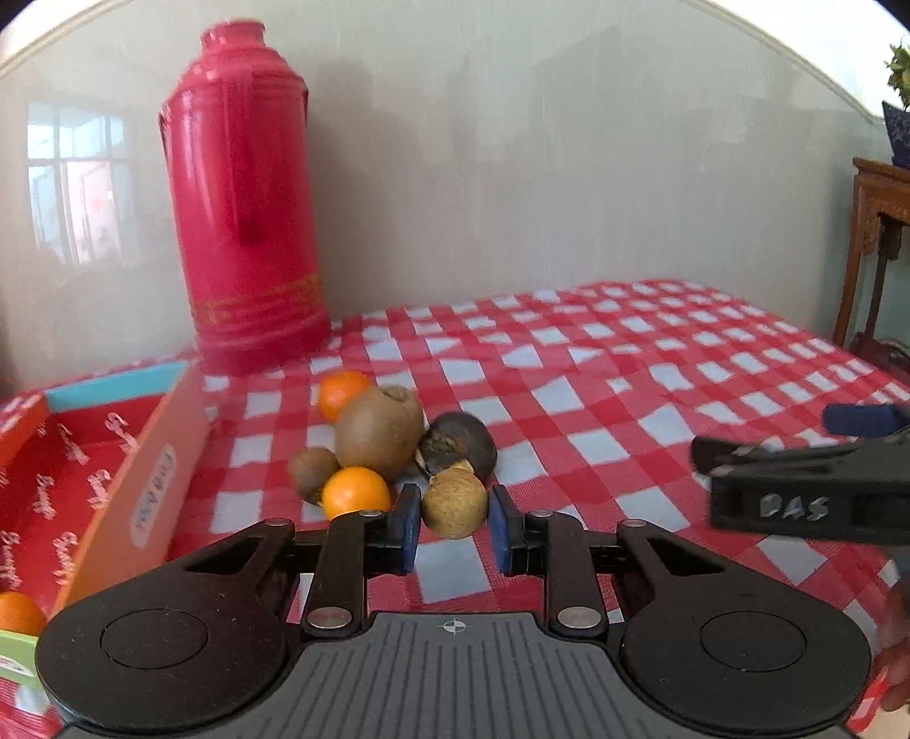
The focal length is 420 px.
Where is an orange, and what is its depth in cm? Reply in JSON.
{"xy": [355, 488], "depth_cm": 18.9}
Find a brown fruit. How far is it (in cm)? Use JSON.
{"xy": [380, 427], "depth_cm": 20.7}
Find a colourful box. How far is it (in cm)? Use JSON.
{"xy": [99, 457], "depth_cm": 24.6}
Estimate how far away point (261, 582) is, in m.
0.07
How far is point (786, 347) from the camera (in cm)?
36.7
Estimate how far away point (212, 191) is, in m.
0.29
